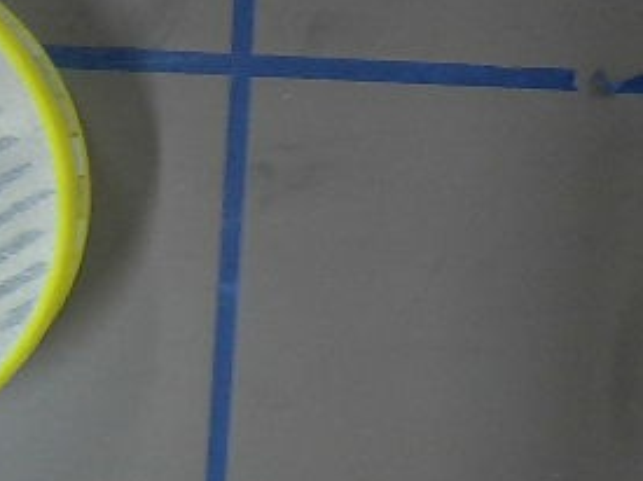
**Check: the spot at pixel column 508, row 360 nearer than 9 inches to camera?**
no

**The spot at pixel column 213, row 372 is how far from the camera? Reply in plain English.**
The spot at pixel column 213, row 372 sits about 20.3 inches away.

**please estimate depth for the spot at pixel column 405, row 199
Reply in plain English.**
Around 20.1 inches.

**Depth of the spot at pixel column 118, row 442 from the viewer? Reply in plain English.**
Roughly 20.3 inches.

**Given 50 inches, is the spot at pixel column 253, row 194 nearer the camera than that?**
yes

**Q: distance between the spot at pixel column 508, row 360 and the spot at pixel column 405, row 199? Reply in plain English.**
It's about 3.7 inches.

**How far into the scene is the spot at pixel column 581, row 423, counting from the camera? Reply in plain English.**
Roughly 21.1 inches.

